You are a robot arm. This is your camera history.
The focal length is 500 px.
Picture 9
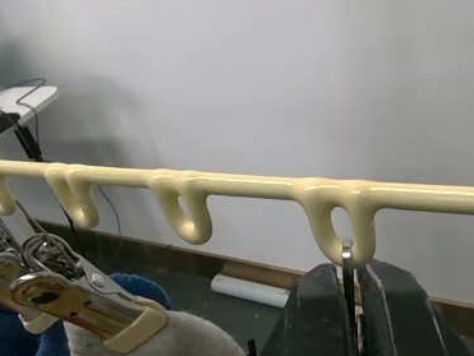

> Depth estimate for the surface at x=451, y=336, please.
6.8 cm
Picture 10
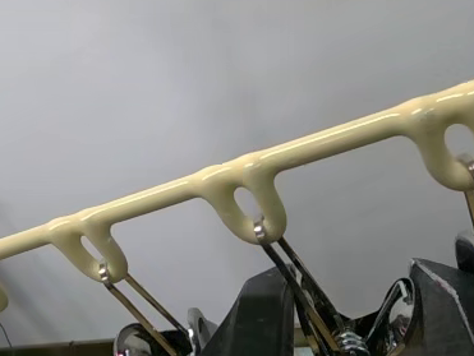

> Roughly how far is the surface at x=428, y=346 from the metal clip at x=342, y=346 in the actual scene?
2.8 cm
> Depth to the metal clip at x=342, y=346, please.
11.3 cm
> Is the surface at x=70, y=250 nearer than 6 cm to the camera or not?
No
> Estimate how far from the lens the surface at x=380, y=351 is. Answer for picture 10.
11.3 cm
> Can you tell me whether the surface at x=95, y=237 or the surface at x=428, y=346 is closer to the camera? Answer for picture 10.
The surface at x=428, y=346
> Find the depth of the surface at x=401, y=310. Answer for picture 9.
7.2 cm
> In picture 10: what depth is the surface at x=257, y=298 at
8.4 cm
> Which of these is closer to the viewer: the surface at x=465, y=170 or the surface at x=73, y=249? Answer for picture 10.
The surface at x=465, y=170
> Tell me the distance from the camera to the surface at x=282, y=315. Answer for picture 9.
7.9 cm
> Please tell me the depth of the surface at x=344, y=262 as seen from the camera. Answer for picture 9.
9.2 cm
